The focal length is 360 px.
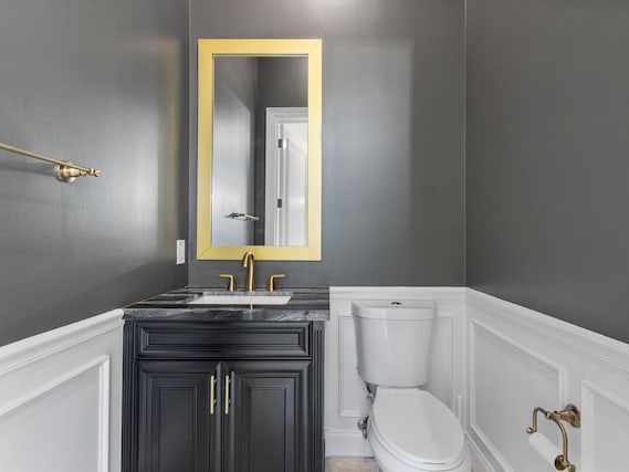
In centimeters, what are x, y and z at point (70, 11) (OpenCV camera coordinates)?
(-66, -61, 100)

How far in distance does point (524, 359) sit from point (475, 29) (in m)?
1.48

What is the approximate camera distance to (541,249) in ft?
3.81

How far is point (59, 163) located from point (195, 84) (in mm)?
1126

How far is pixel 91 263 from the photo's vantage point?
1.10 meters

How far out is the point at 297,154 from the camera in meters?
1.83

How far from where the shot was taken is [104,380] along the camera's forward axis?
1153mm

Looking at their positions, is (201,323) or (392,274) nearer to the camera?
(201,323)

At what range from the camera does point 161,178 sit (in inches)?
61.6

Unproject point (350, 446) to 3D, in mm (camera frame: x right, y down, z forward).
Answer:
(184, 1046, 1791)

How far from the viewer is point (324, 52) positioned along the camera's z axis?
6.00 ft

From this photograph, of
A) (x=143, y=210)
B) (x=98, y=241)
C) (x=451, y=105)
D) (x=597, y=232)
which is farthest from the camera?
(x=451, y=105)

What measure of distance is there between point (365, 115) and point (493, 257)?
0.92 metres

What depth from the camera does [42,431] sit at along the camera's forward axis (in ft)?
2.98

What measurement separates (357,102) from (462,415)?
166 centimetres

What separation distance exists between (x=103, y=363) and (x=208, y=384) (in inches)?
13.0

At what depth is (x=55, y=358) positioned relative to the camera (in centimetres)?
94

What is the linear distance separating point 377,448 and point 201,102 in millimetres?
1744

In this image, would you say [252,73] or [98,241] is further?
[252,73]

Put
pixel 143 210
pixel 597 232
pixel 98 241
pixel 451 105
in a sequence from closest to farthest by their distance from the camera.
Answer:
pixel 597 232 → pixel 98 241 → pixel 143 210 → pixel 451 105

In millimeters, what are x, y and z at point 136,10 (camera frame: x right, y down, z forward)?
(-651, -828, 1348)

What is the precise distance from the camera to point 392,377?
1569mm

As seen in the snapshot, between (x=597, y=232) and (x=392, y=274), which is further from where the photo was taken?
(x=392, y=274)
